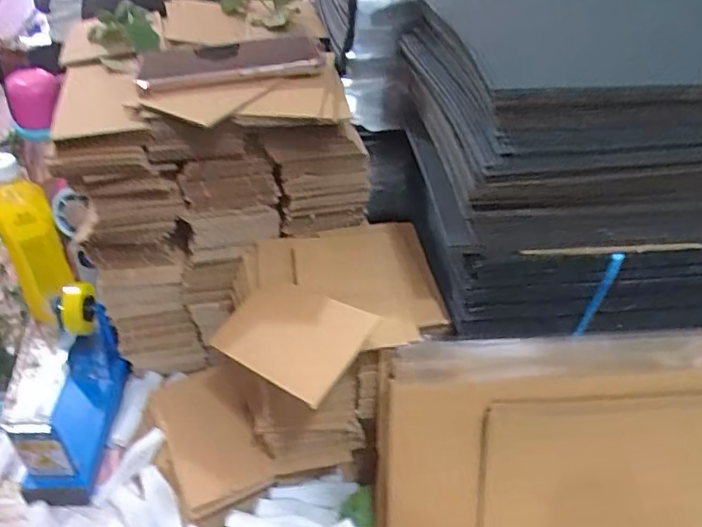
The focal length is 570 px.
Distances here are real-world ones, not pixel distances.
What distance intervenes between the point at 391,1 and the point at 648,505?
505 mm

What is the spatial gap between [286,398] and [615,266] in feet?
0.96

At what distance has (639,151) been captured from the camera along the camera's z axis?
369 mm

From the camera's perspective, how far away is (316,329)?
0.44 meters

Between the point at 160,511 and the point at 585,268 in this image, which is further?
the point at 160,511

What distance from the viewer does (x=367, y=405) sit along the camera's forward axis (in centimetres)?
49.2

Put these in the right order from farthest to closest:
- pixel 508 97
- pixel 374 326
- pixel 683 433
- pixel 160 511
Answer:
1. pixel 160 511
2. pixel 683 433
3. pixel 374 326
4. pixel 508 97

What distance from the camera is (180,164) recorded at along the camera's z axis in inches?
19.44

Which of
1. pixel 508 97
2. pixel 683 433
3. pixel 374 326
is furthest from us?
pixel 683 433

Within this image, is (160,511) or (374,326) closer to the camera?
(374,326)

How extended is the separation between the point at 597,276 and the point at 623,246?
2.9cm

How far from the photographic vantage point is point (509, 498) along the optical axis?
47.1cm

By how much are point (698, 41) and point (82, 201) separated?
2.315 ft

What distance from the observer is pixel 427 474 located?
477 mm

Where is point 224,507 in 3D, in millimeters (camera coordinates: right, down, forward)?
(-114, 218, 505)

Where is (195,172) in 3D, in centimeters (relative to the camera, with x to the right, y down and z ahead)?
(-13.9, -8.1, 50.2)

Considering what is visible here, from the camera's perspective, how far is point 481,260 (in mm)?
419

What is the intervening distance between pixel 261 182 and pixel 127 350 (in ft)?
0.84

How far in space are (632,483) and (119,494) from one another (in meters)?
0.46

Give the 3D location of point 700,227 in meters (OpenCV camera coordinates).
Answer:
(0.259, -0.027, 0.426)

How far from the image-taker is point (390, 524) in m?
0.49

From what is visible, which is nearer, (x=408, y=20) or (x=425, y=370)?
(x=425, y=370)

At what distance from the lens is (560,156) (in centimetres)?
35.6
